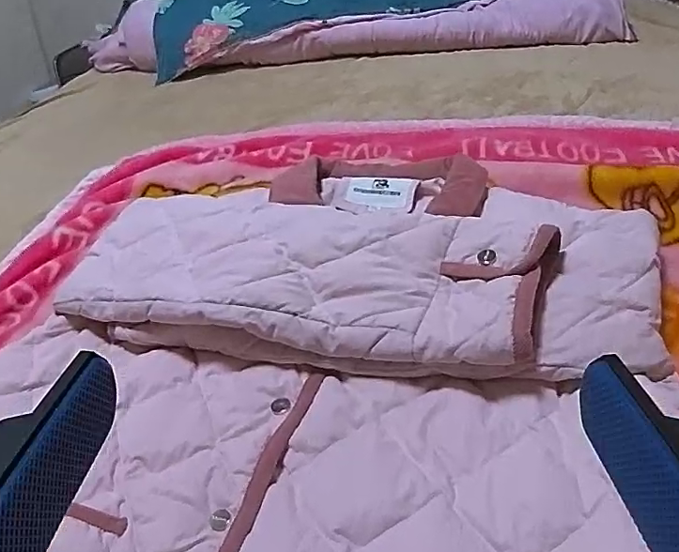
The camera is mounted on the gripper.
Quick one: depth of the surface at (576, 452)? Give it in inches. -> Approximately 12.5in.
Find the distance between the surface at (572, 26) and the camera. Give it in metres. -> Depth: 1.165m.
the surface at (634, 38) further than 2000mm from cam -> No.
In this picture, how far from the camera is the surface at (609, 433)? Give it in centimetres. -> 10.0cm.
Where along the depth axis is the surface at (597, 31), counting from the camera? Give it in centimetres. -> I'd say 115.6cm.
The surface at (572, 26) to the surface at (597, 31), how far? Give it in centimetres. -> Looks like 6.4cm.
